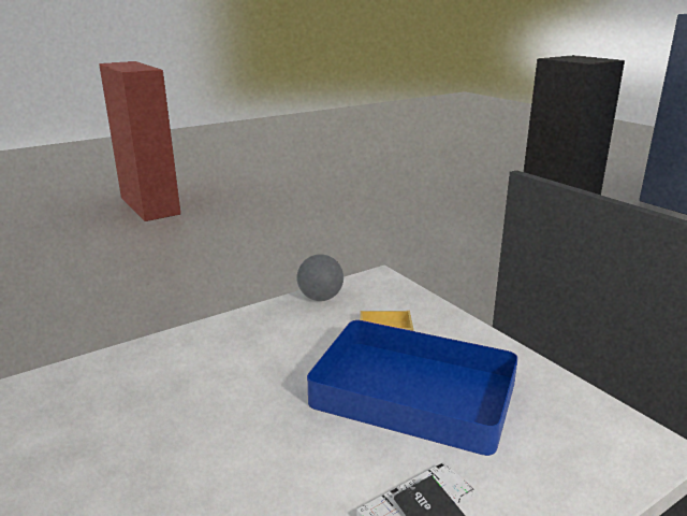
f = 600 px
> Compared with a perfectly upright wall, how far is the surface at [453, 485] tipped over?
90°.
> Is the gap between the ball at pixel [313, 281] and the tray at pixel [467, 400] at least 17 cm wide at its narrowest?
No.
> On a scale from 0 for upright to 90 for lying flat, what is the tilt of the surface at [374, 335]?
0°.
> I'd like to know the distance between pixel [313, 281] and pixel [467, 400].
30 cm.
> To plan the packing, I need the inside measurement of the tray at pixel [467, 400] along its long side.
22 cm.
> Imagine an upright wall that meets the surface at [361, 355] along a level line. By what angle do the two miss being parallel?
90°.
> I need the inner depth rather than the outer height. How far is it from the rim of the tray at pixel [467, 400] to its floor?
4 cm.
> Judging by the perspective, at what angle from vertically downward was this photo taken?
66°.
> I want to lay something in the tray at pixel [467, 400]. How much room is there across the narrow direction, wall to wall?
15 cm.
